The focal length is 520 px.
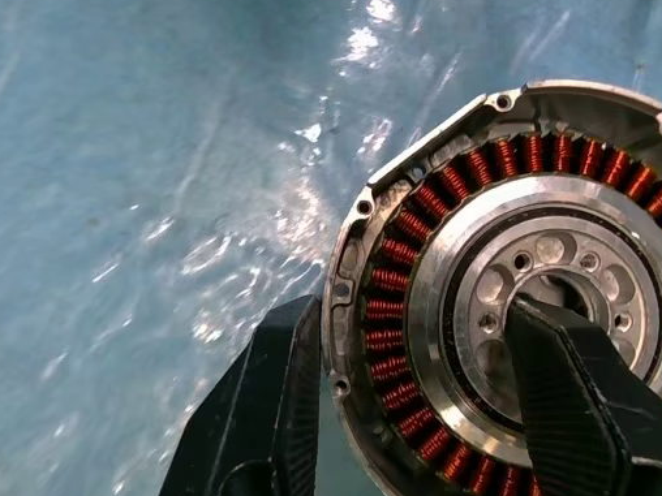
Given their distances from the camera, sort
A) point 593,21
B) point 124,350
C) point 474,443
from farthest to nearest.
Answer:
point 593,21 > point 124,350 > point 474,443

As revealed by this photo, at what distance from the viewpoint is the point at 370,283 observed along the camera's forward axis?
0.105 m

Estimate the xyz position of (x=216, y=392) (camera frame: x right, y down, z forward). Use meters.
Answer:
(-0.016, 0.020, 0.071)

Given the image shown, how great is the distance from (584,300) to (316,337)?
0.181 feet

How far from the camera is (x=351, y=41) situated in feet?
0.461

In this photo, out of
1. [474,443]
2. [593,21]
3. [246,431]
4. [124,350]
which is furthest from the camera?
[593,21]

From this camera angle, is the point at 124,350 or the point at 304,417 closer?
the point at 304,417

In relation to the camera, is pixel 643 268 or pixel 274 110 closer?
pixel 643 268

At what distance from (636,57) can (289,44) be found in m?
0.103

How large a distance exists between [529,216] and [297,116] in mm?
65

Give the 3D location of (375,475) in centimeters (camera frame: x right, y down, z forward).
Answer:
(0.9, 4.4, 9.7)

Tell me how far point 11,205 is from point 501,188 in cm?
11.2

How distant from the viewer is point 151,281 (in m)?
0.125

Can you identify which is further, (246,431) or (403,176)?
(403,176)

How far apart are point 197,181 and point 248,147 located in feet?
0.050

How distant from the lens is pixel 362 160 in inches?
5.31

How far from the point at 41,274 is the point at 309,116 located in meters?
0.075

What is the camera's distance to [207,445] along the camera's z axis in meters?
0.063

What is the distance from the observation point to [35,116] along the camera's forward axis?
0.128m

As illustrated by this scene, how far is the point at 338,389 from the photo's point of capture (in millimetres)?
103

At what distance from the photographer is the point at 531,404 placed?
0.289 feet

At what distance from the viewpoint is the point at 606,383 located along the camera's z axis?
6.6 centimetres

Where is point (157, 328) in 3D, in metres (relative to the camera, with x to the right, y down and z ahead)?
(-0.041, 0.019, 0.124)
